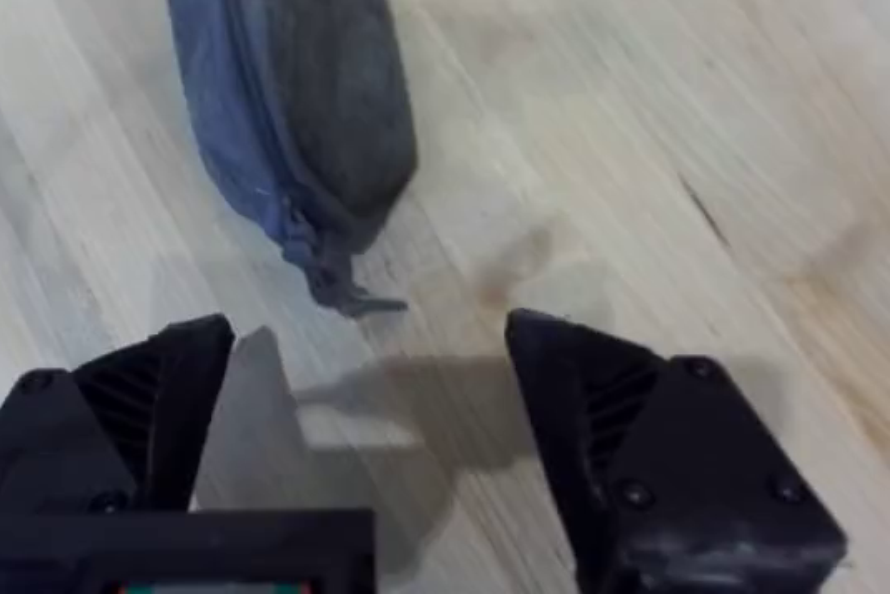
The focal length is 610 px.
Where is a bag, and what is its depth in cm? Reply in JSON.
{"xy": [293, 77], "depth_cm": 17.1}
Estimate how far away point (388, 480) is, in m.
0.235
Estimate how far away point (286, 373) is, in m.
0.244
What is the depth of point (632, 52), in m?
0.241
